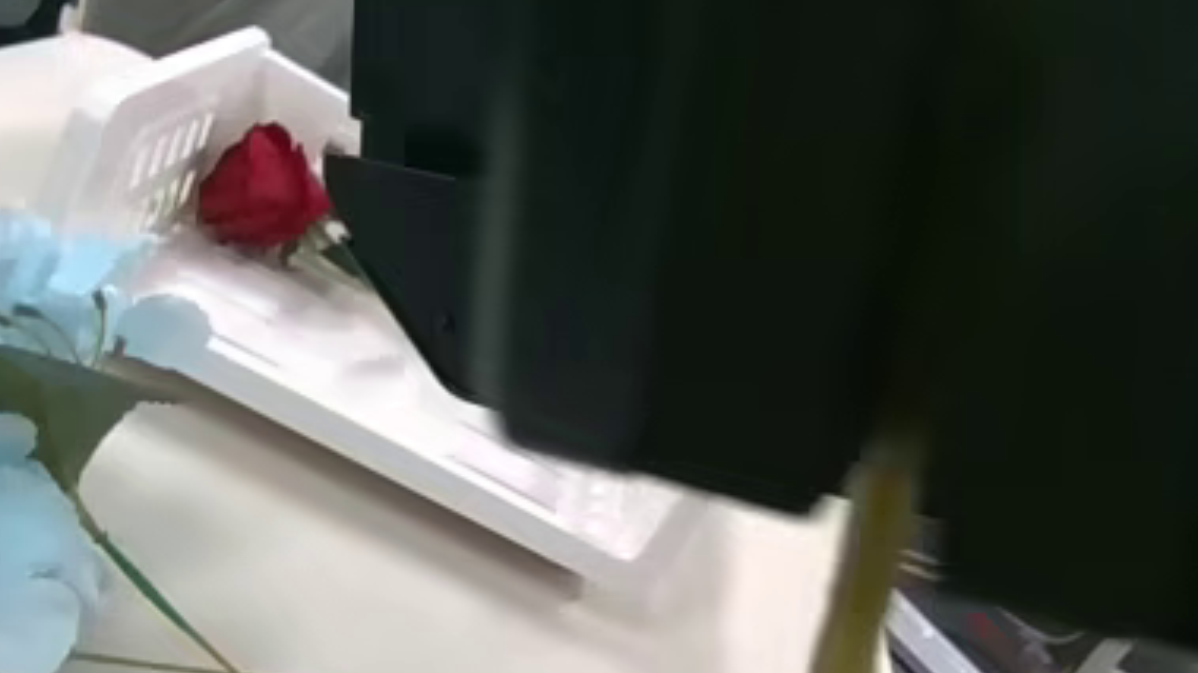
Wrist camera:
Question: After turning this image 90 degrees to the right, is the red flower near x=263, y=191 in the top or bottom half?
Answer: Top

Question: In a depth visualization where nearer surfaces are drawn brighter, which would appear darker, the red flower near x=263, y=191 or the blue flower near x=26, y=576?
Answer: The red flower

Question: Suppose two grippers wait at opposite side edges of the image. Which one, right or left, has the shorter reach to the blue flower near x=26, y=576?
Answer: Left

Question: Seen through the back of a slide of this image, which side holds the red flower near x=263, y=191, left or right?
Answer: Right

